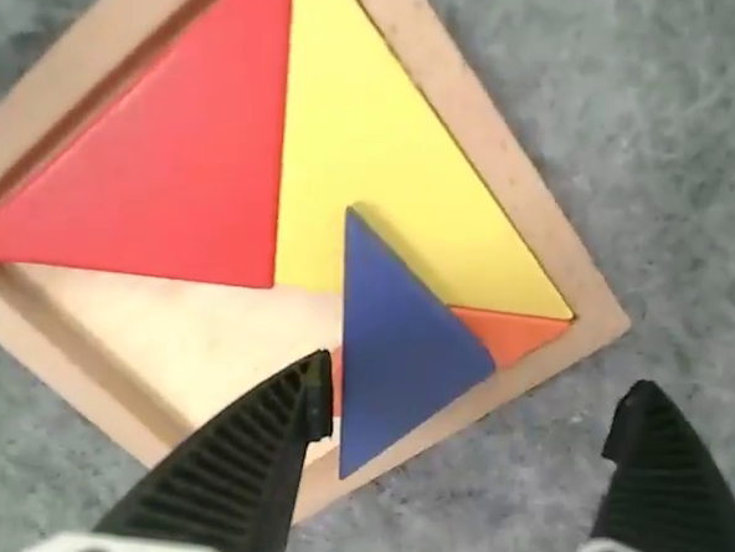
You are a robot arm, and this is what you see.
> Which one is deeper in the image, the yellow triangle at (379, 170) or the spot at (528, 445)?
spot at (528, 445)
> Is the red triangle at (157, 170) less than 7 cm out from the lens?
No
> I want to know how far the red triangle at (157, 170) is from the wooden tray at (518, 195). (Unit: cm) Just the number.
7.5
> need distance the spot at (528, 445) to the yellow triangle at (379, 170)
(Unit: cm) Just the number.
9.0
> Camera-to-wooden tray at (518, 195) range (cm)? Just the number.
11.8
